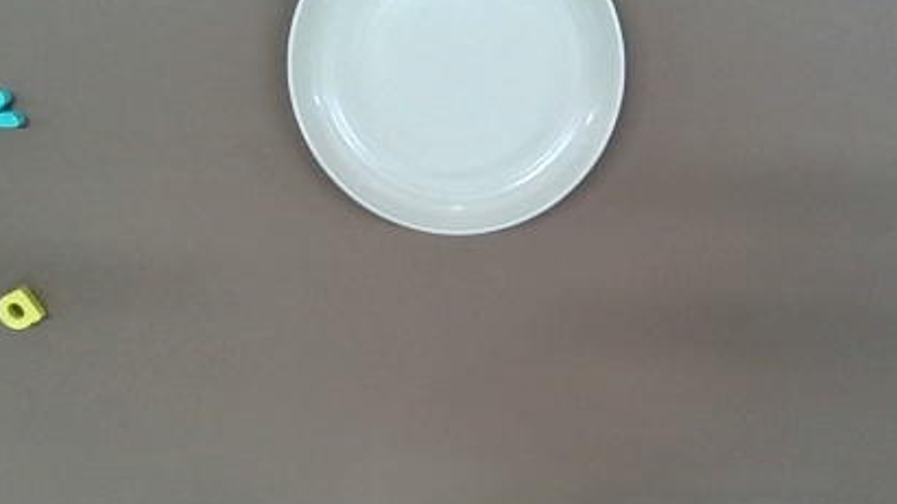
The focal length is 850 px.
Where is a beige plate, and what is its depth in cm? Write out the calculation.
Pixel: (455, 64)
Endpoints: (286, 65), (625, 65)
Size in the image = 625 - 286 = 339 px
True size ≈ 20.0 cm
Depth = focal length × true size / size in the image = 850 × 20.0 / 339 = 50.1 cm
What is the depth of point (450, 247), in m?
0.558
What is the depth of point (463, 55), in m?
0.514
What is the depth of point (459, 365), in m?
0.585
